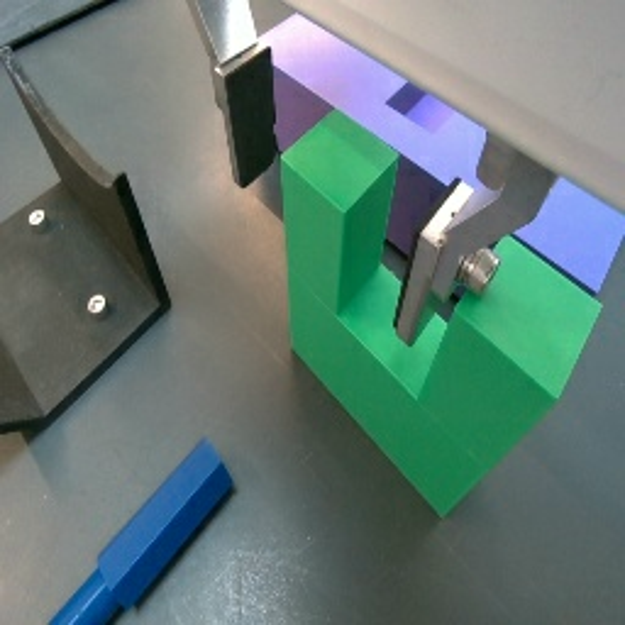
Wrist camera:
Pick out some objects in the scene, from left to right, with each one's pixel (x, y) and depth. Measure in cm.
black bracket: [81, 281], 22.6 cm
blue plastic tool: [186, 499], 16.0 cm
green U-shaped block: [447, 406], 13.1 cm
purple block: [577, 233], 18.0 cm

